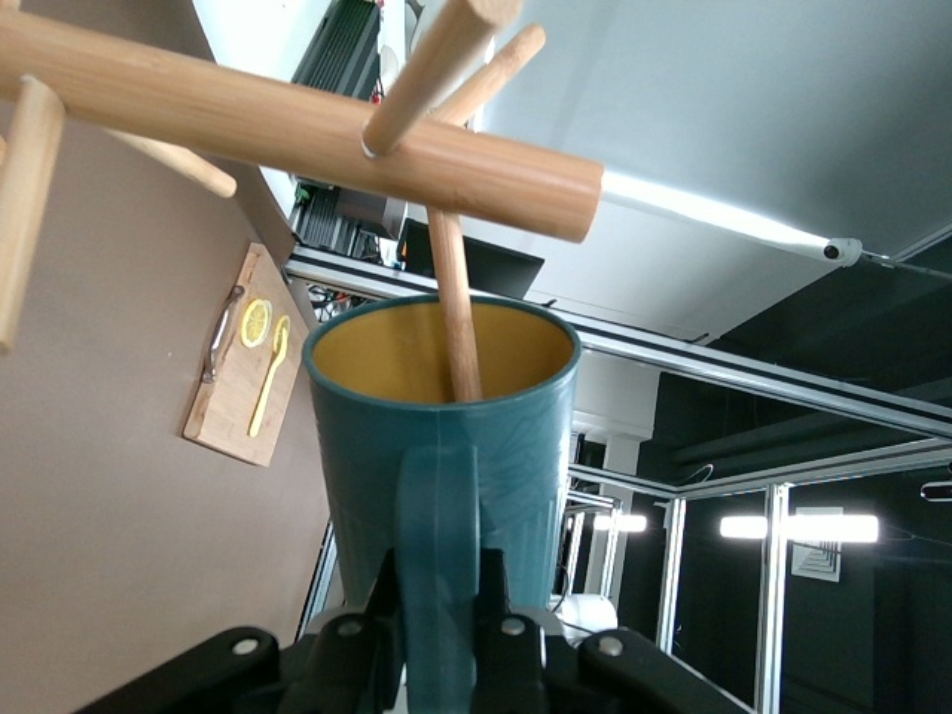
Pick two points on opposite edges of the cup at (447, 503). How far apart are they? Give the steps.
True size ≈ 6.9 cm
Edge pixels: (329, 503), (563, 503)
Size in pixels = 563 - 329 = 234 px
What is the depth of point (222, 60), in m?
0.519
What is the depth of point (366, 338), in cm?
19.7
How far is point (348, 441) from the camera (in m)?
0.149
